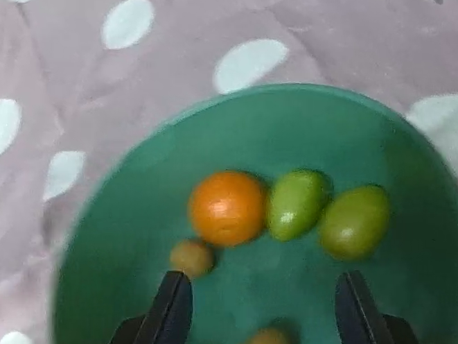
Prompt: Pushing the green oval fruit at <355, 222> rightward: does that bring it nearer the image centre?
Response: no

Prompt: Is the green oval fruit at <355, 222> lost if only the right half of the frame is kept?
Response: no

